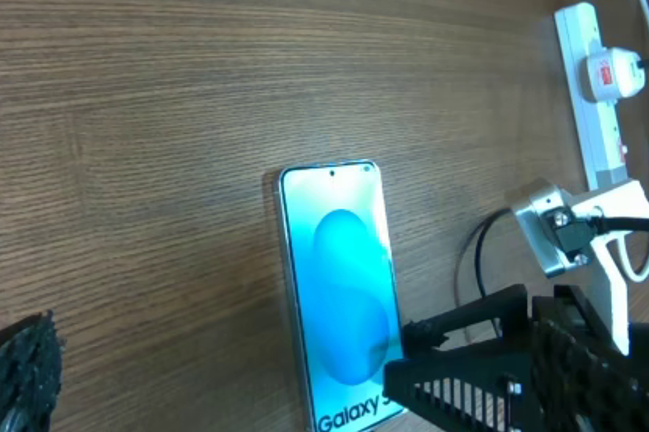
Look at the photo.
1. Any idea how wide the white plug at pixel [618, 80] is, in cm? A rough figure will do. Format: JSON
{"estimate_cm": 5}
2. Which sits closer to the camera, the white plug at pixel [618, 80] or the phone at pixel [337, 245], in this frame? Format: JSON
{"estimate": "phone"}
